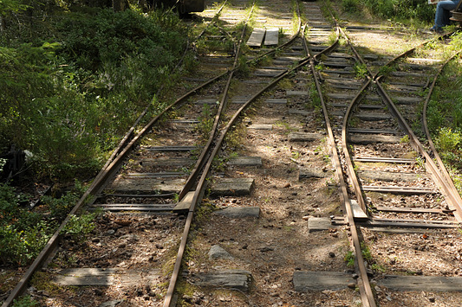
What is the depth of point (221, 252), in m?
4.855
